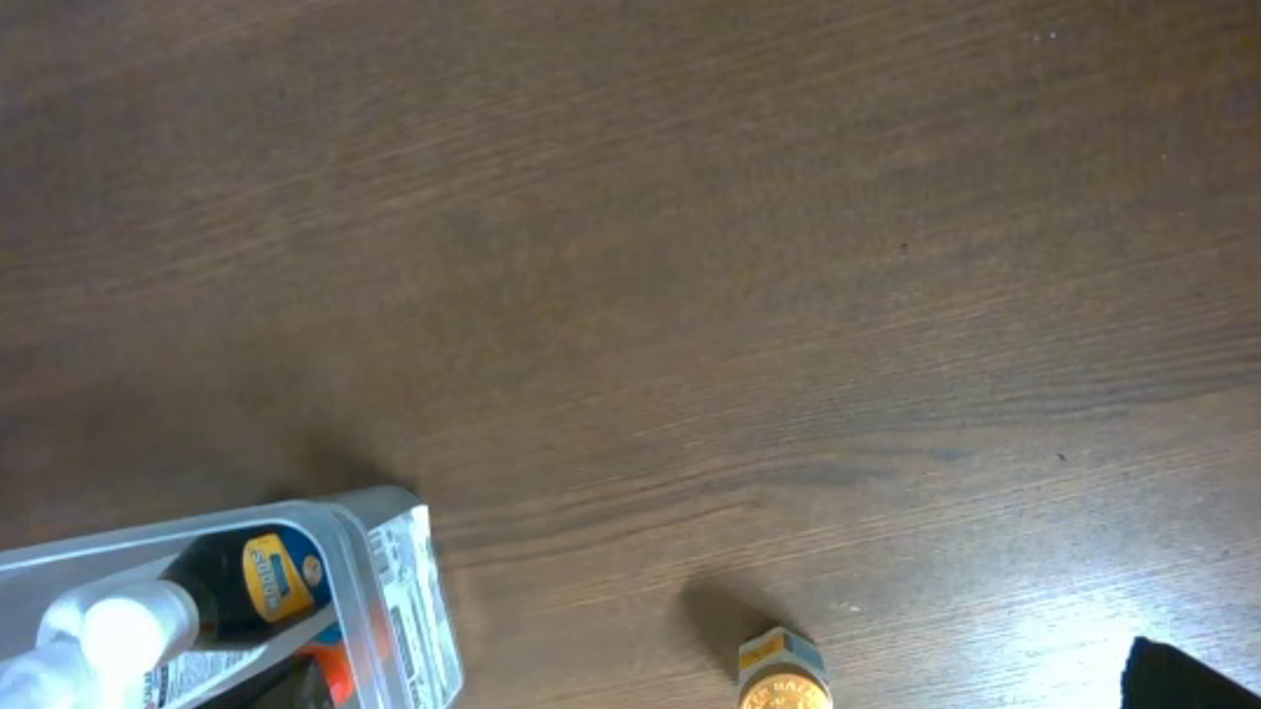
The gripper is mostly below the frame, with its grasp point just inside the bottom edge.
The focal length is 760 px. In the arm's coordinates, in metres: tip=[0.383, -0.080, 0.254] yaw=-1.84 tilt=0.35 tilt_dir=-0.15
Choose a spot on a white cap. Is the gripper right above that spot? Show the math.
White cap: at (139, 628)
Going straight down, the gripper lands at: (725, 451)
Gap right in the picture ≈ -0.197 m
Gap up in the picture ≈ -0.050 m
Picture right, in the arm's axes = (cos(yaw), sin(yaw)) = (cos(-1.84), sin(-1.84)) = (-0.266, -0.964)
Picture up, in the arm's axes = (-sin(yaw), cos(yaw)) = (0.964, -0.266)
Move = gap right · picture right + gap up · picture up = -0.197 · (-0.266, -0.964) + (-0.050) · (0.964, -0.266) = (0.004, 0.203) m
Goal = tip + move = (0.383, -0.080) + (0.004, 0.203) = (0.387, 0.123) m
Distance to move = √(0.004² + 0.203²) = 0.203 m
Lined up (within 0.02 m)? 0.203 ≥ 0.02, so no
